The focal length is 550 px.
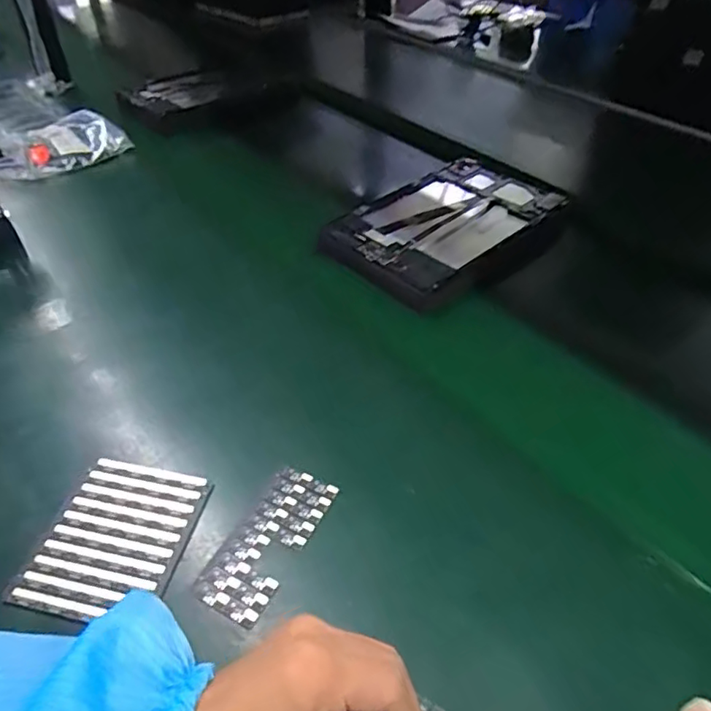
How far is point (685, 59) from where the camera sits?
790 mm

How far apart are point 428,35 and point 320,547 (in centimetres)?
119.0

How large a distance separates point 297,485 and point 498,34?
1.152 meters

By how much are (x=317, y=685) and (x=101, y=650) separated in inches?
3.79

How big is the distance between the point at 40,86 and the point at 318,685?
1.035 meters

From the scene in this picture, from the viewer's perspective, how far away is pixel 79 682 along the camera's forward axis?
227 mm

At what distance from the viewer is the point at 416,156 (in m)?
1.053

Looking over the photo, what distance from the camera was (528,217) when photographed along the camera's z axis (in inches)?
23.19

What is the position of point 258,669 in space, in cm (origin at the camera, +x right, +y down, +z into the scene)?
(-4.1, 13.3, 23.5)

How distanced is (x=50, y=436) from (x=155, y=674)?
0.236 meters

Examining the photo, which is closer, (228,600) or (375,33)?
(228,600)

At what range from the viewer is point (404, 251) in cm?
53.0

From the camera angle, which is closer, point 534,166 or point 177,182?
point 177,182

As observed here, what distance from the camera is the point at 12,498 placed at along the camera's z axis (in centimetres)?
37.1

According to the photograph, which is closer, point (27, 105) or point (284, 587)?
point (284, 587)

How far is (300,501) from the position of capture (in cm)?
36.1

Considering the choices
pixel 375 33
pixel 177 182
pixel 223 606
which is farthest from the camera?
pixel 375 33

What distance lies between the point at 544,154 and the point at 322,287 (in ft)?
3.405

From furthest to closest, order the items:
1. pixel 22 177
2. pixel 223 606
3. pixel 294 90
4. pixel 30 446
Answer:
pixel 294 90, pixel 22 177, pixel 30 446, pixel 223 606

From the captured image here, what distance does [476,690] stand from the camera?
0.980 feet

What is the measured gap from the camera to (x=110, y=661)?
0.239 meters

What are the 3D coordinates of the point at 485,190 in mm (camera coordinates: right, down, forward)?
(150, -190, 637)

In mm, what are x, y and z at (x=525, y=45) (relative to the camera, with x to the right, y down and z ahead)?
(358, -653, 1167)
